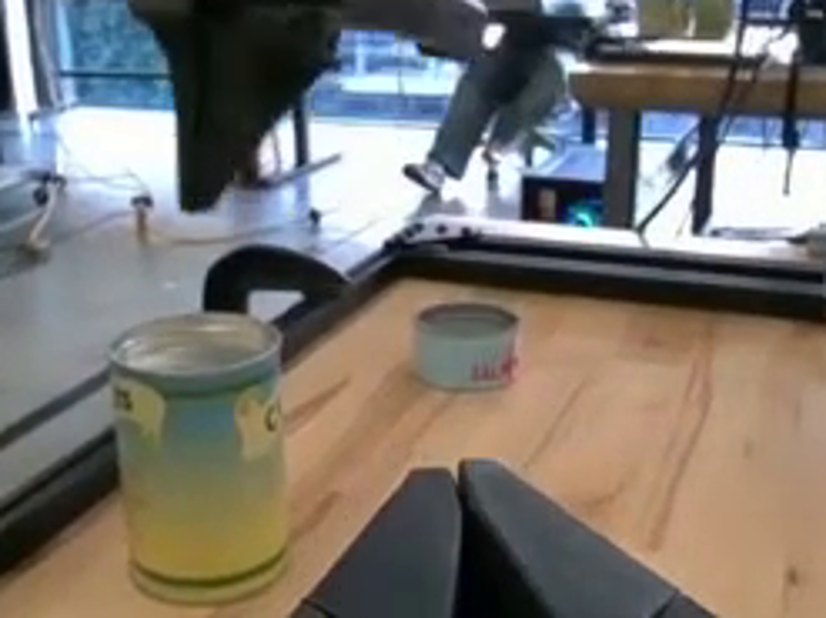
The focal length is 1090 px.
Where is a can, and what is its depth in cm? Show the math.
Pixel: (195, 362)
Opposite edges: (193, 315), (207, 602)
Size in pixels = √((207 - 193)² + (602 - 315)²) = 287 px
True size ≈ 11.4 cm
Depth = focal length × true size / size in pixels = 1090 × 11.4 / 287 = 43.3 cm
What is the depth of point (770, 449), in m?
0.545
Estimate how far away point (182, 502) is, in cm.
41.6
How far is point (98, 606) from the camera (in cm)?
42.7
